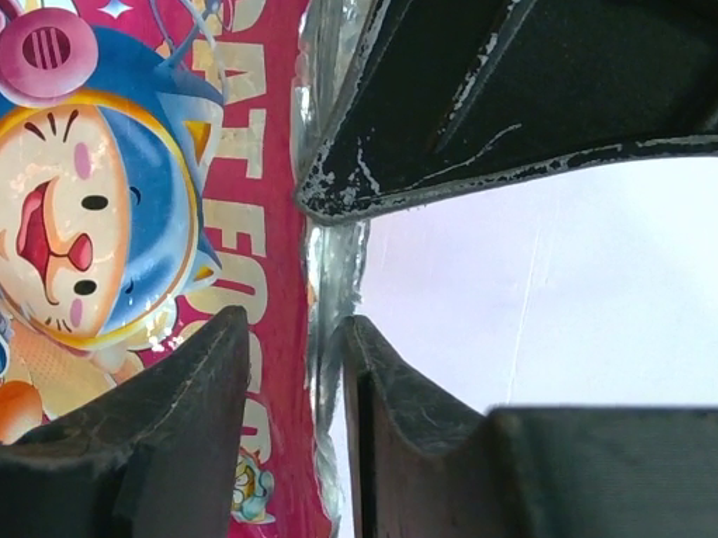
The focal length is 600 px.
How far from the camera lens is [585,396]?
0.536m

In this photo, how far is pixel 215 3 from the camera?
0.166m

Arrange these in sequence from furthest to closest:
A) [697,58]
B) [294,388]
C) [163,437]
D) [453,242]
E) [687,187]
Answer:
[453,242] > [687,187] > [294,388] > [697,58] > [163,437]

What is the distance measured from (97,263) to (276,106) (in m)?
0.071

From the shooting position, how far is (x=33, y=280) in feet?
0.578

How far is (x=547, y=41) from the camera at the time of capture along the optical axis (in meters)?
0.110

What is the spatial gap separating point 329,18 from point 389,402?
9.5 cm

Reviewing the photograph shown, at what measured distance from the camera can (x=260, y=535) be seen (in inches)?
6.93

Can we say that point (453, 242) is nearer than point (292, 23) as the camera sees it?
No

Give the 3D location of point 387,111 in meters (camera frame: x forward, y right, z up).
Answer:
(0.128, 0.006, 0.033)

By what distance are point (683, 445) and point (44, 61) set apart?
0.645 ft

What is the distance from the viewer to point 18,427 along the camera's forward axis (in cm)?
20.6

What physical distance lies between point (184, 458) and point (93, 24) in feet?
0.488

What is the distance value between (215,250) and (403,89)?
7.6 centimetres

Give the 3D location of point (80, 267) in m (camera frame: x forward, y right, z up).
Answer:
(0.175, -0.084, 0.000)

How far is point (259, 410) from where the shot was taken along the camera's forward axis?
0.171 metres

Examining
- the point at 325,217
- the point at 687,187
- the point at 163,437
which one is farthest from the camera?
the point at 687,187

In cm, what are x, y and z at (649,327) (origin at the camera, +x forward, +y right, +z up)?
(51.2, 23.8, -4.8)

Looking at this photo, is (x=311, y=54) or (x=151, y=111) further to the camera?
(x=151, y=111)

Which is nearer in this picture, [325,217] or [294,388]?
[325,217]

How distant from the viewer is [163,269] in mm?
174

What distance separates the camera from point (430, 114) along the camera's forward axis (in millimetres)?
125
